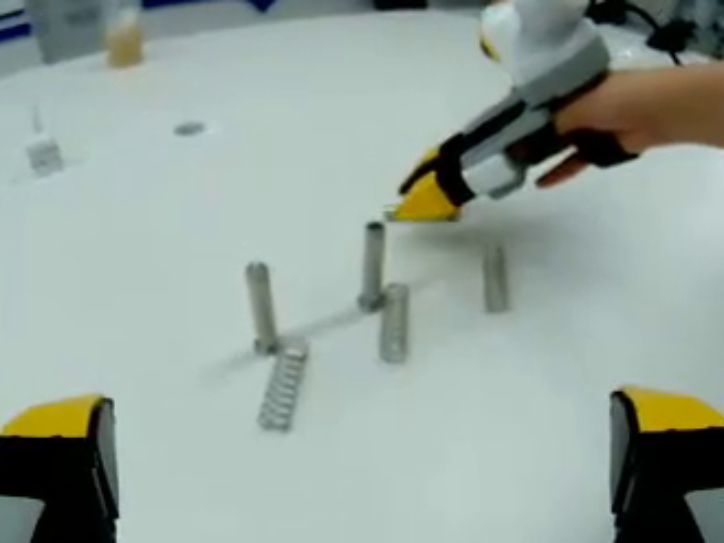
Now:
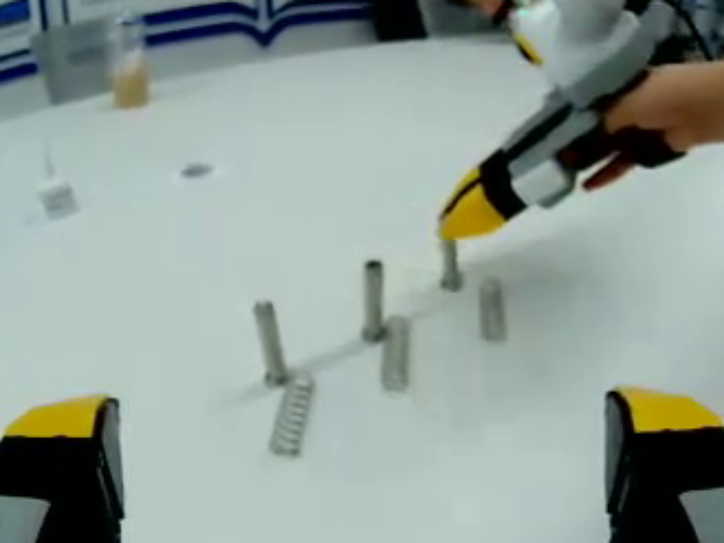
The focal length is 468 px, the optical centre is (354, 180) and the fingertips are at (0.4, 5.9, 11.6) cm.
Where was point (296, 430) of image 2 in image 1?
[287, 403]
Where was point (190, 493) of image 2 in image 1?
[174, 470]
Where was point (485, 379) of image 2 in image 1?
[485, 354]
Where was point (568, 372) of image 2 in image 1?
[571, 352]
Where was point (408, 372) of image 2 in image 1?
[407, 343]
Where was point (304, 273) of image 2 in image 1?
[298, 233]
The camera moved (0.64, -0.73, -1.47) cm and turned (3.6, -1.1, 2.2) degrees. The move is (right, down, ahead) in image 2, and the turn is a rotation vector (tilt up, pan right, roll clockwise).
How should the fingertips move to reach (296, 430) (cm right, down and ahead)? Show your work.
Match in image 1: (287, 403)
Lens distortion: too large to triangulate
Depth: about 22.7 cm
Right of the camera: about -3.2 cm
Down from the camera: about 13.6 cm
From the fingertips = (right, down, depth) - fingertips = (-3.2, 13.6, 22.7) - (0.4, 5.9, 11.6) = (-3.6, 7.7, 11.1) cm
If I closed now, would that point be between the fingertips? no
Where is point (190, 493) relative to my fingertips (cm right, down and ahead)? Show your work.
Match in image 1: (174, 470)
Lens distortion: too large to triangulate
Depth: about 18.6 cm
Right of the camera: about -8.3 cm
Down from the camera: about 15.8 cm
From the fingertips = (right, down, depth) - fingertips = (-8.3, 15.8, 18.6) - (0.4, 5.9, 11.6) = (-8.7, 9.9, 7.0) cm
If I closed now, would that point be between the fingertips? no
